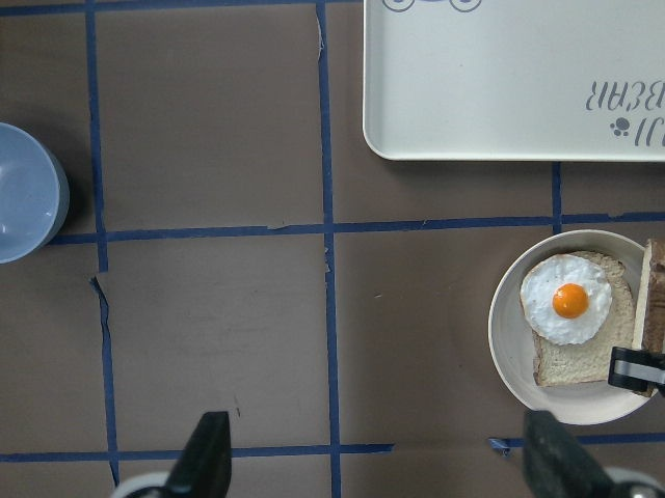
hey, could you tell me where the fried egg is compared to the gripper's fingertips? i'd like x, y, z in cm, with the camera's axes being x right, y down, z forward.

(21.7, -1.7, 31.8)

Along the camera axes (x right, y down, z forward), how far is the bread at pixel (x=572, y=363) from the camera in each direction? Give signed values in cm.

(24.2, 12.0, 49.6)

